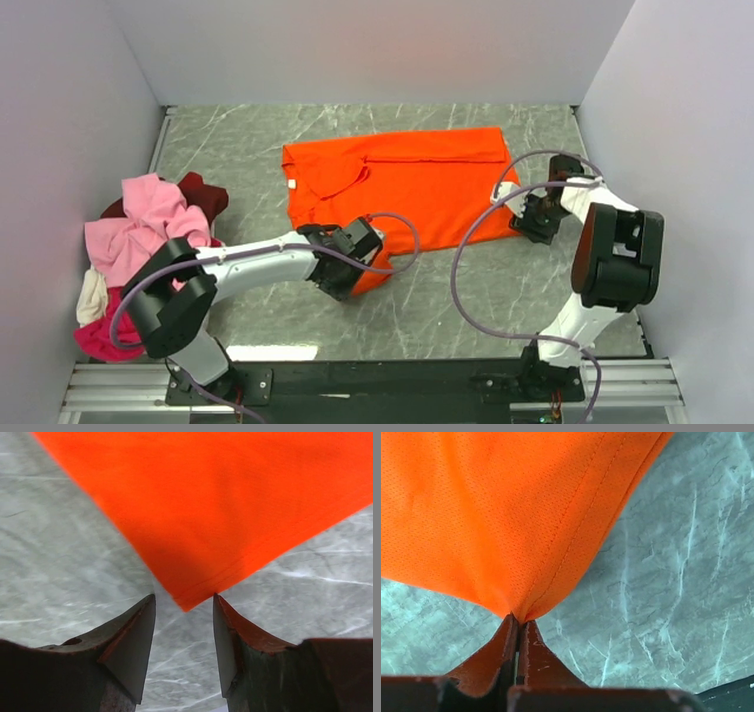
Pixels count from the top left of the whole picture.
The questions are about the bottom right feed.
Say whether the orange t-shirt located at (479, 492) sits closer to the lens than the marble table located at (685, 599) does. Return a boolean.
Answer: true
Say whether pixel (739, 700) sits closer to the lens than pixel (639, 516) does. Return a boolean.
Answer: false
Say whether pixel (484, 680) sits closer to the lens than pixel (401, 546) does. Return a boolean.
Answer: true
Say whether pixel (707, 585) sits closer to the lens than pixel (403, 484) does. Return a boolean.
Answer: false
